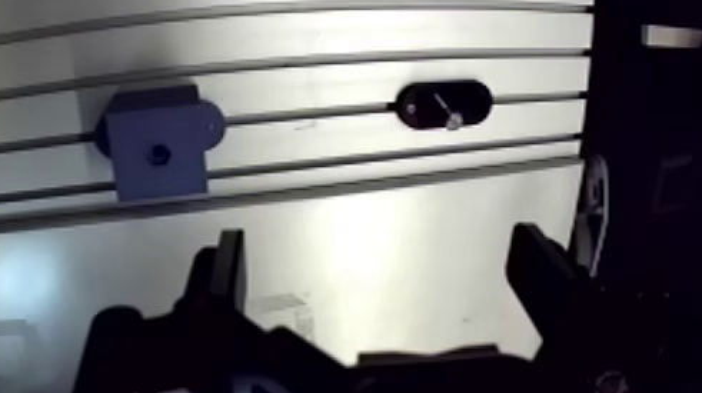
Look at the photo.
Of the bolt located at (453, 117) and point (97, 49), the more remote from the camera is the bolt located at (453, 117).
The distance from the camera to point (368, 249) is 0.573 m.
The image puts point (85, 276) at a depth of 0.490 m.
